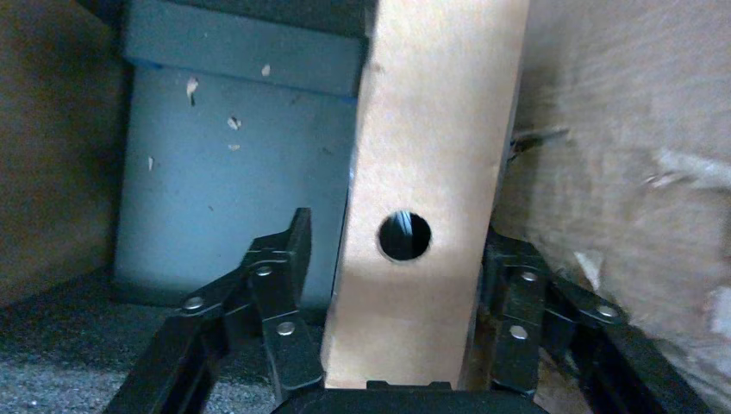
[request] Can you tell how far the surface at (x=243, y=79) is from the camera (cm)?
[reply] 26.0 centimeters
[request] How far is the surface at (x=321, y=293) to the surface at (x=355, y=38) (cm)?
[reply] 18.7 centimeters
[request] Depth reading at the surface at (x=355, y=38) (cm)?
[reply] 25.2 centimeters
